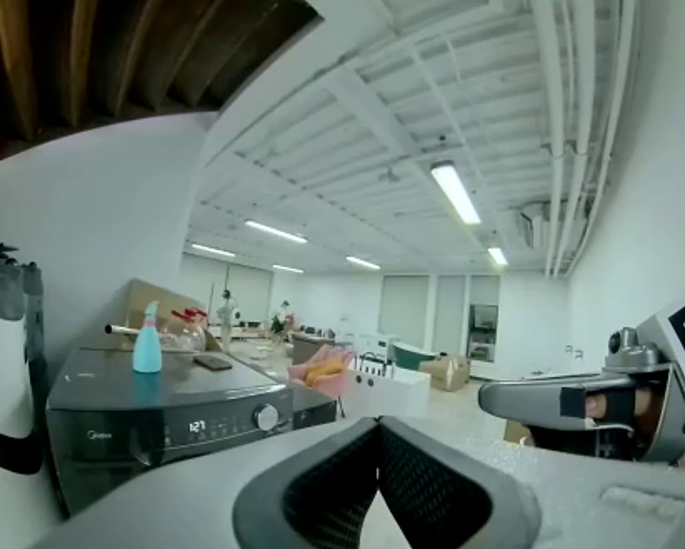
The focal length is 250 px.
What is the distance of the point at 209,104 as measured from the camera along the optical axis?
170.8 cm

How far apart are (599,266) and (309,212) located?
13.567 ft

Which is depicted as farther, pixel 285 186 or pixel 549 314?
pixel 549 314

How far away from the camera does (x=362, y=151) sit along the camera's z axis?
2.381 m

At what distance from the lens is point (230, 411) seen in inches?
21.44

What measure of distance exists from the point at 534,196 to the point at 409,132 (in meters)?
1.745

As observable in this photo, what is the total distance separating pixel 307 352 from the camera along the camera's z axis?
508.1 cm

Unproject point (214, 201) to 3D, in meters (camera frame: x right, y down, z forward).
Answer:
(-2.235, -1.275, 4.112)

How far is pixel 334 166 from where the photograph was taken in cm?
273.7

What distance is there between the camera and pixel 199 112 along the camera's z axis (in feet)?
5.609

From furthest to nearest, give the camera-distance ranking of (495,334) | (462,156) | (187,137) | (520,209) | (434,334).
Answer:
(434,334)
(495,334)
(520,209)
(462,156)
(187,137)

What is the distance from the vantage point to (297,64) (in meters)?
1.212

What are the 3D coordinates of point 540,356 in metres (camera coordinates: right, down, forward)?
(3.951, 1.632, 3.939)

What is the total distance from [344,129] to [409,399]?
314.5 centimetres

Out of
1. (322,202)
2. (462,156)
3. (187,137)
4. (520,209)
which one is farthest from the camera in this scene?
(322,202)

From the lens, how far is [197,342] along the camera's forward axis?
1221 mm

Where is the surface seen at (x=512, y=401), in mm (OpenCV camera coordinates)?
(104, 79, 122)

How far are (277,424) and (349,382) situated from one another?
2972mm

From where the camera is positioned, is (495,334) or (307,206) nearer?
(307,206)

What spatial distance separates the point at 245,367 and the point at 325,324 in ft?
16.947

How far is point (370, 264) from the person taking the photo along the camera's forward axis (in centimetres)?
557.2

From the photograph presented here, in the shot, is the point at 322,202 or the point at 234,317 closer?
the point at 322,202

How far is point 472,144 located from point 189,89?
2.294 meters
